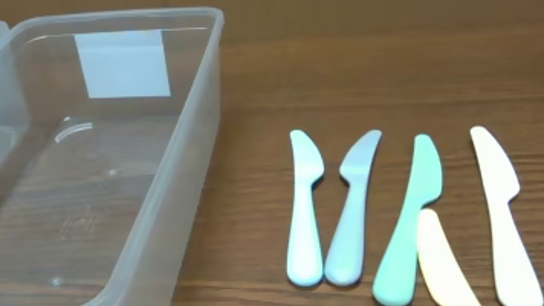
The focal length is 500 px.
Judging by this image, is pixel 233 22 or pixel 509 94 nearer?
pixel 509 94

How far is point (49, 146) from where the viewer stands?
44.1 centimetres

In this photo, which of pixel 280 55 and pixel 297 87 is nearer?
pixel 297 87

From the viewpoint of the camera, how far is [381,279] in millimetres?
301

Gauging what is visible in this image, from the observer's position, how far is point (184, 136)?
26.8cm

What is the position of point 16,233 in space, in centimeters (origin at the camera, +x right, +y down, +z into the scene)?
(-19.1, 5.9, 34.5)

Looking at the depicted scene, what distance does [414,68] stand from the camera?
0.54 metres

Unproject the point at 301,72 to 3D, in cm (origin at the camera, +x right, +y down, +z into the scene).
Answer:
(2.9, -8.3, 54.2)

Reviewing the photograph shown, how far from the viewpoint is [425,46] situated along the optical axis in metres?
0.58

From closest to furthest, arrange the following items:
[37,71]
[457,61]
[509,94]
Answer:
[37,71] → [509,94] → [457,61]

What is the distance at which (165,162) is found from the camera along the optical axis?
24.4 centimetres

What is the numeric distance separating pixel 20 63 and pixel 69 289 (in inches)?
8.98

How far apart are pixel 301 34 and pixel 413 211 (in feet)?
1.07

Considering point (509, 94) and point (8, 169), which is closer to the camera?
point (8, 169)

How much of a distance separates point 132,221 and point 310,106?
21.0 cm

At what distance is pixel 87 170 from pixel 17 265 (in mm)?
110

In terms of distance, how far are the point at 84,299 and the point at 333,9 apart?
0.44 m

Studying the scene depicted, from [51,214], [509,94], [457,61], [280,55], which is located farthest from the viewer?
[280,55]

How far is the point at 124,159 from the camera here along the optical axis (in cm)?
41.8

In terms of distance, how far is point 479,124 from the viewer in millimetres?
443

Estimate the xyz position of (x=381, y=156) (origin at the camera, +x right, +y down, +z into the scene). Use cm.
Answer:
(8.5, 0.4, 41.0)

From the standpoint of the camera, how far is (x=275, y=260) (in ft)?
1.05

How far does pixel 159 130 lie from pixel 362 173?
187 mm
